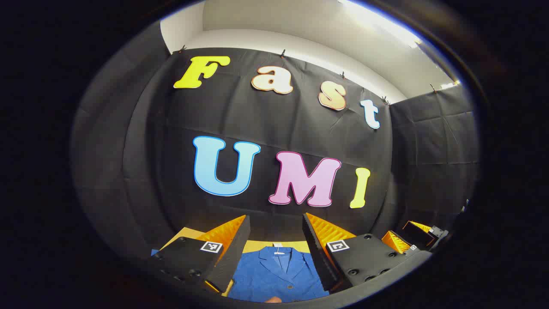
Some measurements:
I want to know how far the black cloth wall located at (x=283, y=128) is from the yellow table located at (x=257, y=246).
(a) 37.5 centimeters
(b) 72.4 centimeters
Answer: (b)
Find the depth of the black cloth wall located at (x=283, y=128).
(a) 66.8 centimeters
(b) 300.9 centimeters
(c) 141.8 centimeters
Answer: (a)
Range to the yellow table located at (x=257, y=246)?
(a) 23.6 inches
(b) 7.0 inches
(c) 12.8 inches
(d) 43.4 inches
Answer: (a)
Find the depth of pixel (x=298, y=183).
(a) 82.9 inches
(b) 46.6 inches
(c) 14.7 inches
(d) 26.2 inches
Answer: (d)
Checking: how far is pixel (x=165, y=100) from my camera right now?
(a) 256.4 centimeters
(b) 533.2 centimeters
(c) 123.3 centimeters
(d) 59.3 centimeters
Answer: (d)
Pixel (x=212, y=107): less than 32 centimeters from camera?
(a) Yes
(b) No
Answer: (b)
